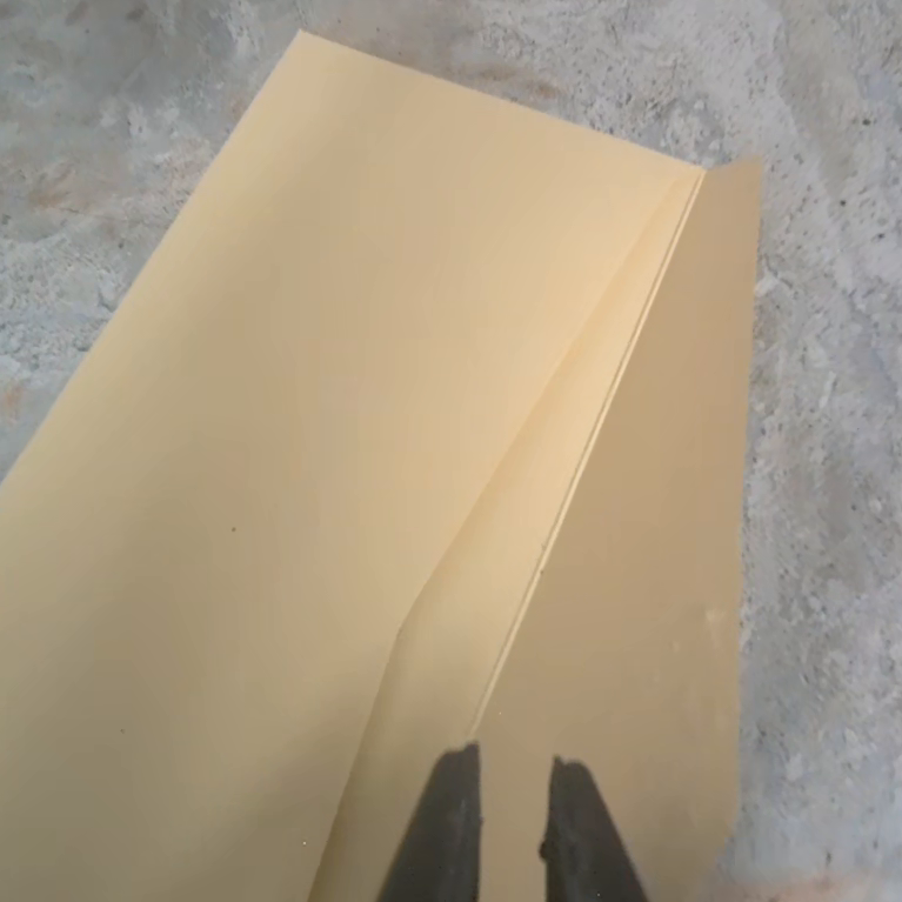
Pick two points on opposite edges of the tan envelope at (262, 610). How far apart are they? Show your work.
Physical span ≈ 15.2 cm
Opposite edges: (22, 453), (689, 890)
Span in the image = √((689 − 22)² + (890 − 453)²) = 797 px
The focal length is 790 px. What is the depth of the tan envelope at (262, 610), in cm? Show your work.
Distance = focal length × physical span ÷ span in the image = 790 × 15.2 ÷ 797 = 15.1 cm
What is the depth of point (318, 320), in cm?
17.4
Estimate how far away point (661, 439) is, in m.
0.15
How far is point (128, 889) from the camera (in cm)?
13.5
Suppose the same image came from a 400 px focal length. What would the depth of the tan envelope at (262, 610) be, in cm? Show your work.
Distance = focal length × physical span ÷ span in the image = 400 × 15.2 ÷ 797 = 7.6 cm
